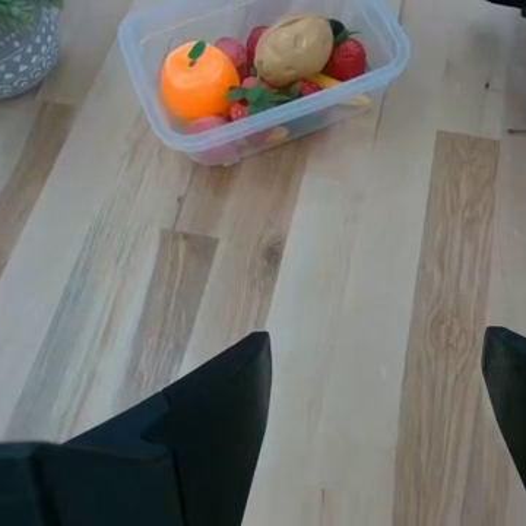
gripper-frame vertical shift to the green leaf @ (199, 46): 3.4 in up
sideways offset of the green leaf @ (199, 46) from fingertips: 3.9 in to the left
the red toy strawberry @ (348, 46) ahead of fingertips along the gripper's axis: 10.7 in
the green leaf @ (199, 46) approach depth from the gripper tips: 9.6 in
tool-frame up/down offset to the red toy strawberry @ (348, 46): 3.5 in up
